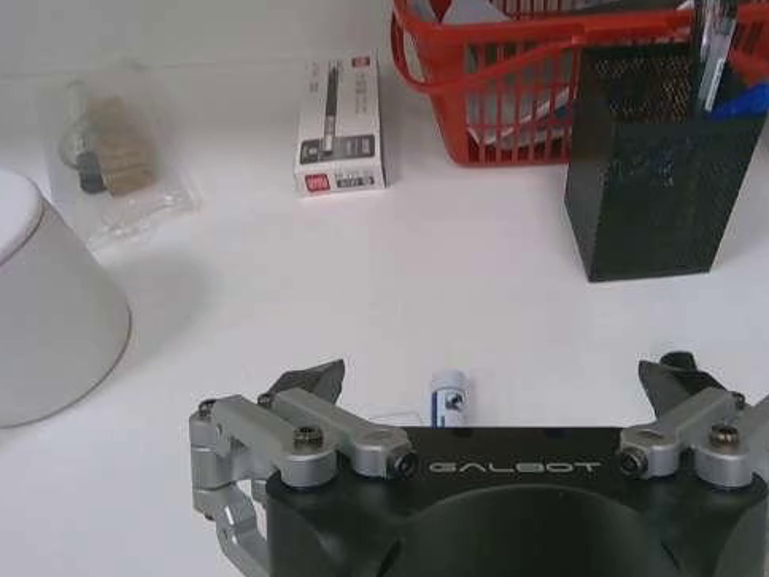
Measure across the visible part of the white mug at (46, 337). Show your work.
Actual size ≈ 10.8 cm
Edge pixels: (46, 199), (46, 417)
Size in pixels = 417 - 199 = 218 px
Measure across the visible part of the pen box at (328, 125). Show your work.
Actual size ≈ 5.7 cm
Edge pixels: (298, 128), (381, 121)
Size in pixels = √((381 - 298)² + (128 - 121)²) = 83 px
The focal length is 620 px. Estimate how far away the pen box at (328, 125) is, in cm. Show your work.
Distance from the camera = focal length × actual size / size in pixels = 620 × 5.7 / 83 = 42.6 cm
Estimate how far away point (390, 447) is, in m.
0.121
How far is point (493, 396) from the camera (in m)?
0.307
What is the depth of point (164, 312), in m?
0.350
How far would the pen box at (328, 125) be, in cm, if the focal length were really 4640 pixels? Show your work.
Distance from the camera = focal length × actual size / size in pixels = 4640 × 5.7 / 83 = 318.7 cm
